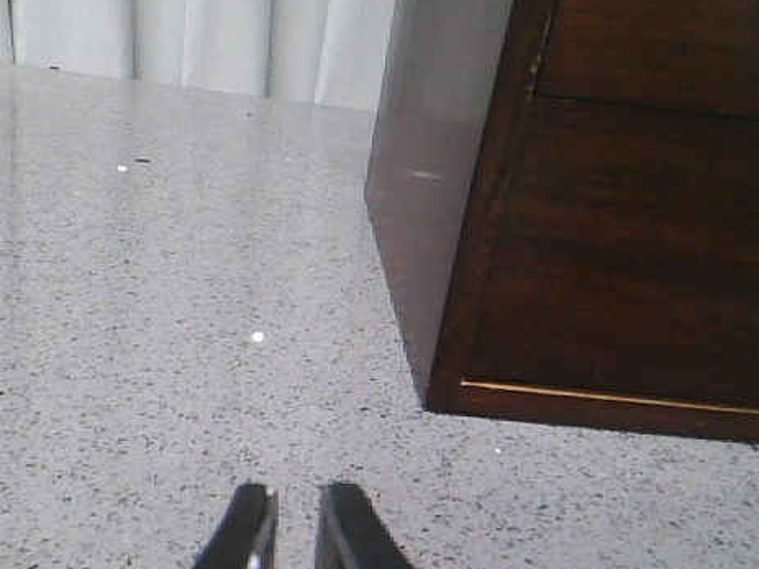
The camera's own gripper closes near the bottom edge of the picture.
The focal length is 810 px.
* **TCP approach distance the drawer at (x=663, y=35):** 15.3 centimetres
* **lateral gap from the gripper to the drawer at (x=663, y=35):** 10.8 centimetres right
* **tool-frame up/down offset to the drawer at (x=663, y=35):** 6.4 centimetres up
